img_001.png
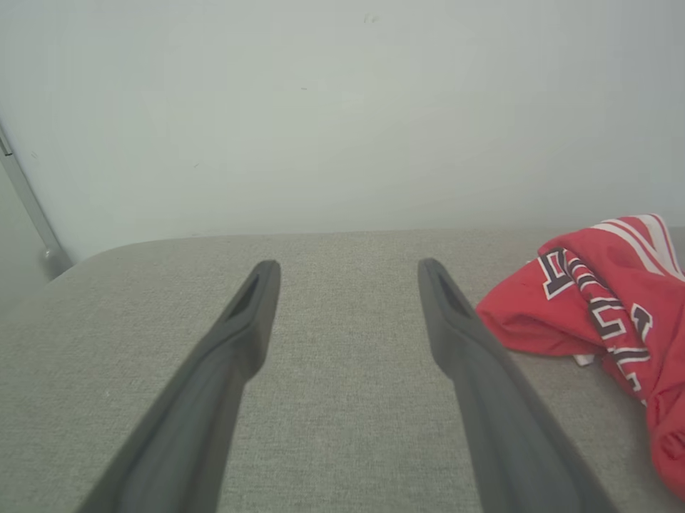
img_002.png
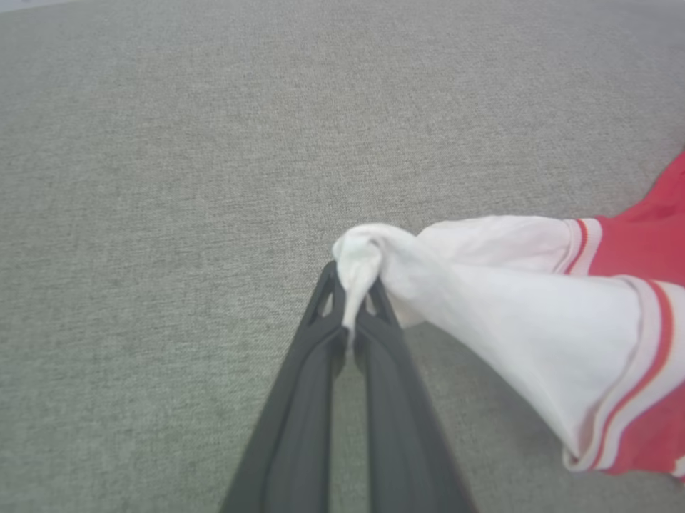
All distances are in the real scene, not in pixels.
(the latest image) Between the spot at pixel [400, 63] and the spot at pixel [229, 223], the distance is 6.6 inches.
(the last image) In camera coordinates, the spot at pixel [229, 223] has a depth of 6.6 inches.
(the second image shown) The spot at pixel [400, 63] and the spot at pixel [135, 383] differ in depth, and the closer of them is the spot at pixel [135, 383].
